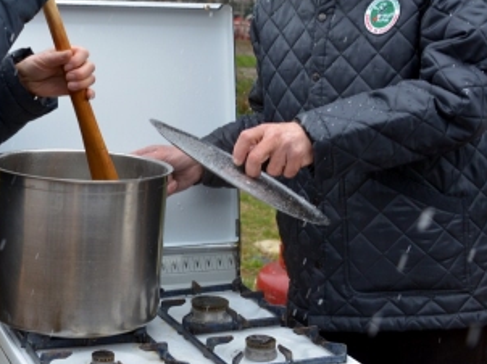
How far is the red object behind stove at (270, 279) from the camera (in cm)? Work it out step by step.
Edges: (281, 245), (281, 306)
Actual size ≈ 21.9 cm
Size in pixels = 306 − 245 = 61 px
Focal length ≈ 950 px
Distance = focal length × actual size / size in pixels = 950 × 21.9 / 61 = 341.1 cm
